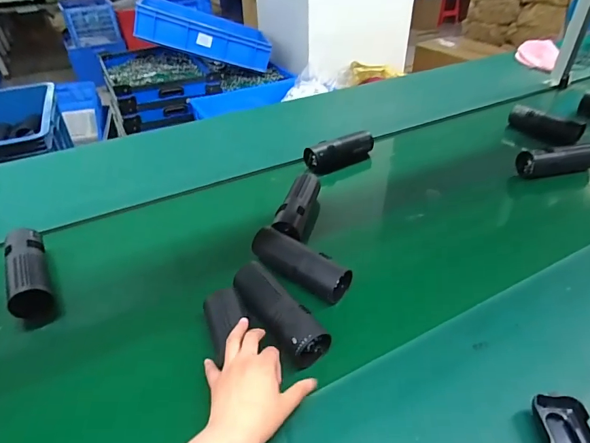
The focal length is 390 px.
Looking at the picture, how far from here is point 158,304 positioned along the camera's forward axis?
0.629m

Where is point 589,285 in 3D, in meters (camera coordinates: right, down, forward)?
(0.450, 0.097, 0.594)

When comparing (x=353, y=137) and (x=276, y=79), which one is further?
(x=276, y=79)

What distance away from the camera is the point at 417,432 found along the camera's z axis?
421mm

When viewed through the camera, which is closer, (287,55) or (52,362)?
(52,362)

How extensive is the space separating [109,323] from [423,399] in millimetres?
459

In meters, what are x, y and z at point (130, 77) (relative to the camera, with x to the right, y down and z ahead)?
(-0.802, -0.706, 1.900)

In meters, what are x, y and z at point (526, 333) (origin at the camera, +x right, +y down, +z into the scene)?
(0.324, 0.157, 0.545)

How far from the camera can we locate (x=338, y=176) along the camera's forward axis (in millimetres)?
937

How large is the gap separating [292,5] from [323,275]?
191.8cm

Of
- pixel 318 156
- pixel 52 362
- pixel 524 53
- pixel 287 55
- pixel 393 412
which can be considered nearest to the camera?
pixel 393 412

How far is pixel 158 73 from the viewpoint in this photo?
191.0 cm

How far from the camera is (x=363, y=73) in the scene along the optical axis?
201.8 centimetres

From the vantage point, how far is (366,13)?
2045 millimetres

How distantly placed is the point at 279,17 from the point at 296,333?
7.122 ft

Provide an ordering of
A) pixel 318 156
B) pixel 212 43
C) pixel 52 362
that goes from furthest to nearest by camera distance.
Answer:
pixel 212 43 → pixel 318 156 → pixel 52 362

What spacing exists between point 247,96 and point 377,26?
82.5cm

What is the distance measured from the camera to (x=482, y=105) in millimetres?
1116

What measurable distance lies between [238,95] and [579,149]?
146.6 centimetres

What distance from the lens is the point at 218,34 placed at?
1.968 meters

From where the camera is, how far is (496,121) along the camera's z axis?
108.5 cm

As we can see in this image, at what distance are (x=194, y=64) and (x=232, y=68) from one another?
22.4cm

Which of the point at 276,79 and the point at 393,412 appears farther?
the point at 276,79
